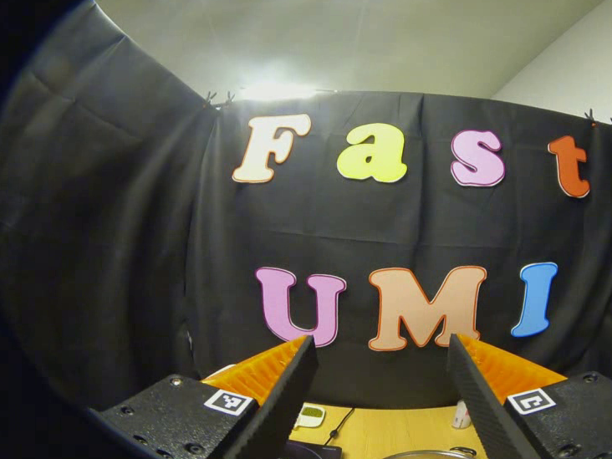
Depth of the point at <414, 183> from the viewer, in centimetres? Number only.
71.7
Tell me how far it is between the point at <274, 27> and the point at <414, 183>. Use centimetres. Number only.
185.1
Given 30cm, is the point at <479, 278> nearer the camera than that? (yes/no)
No
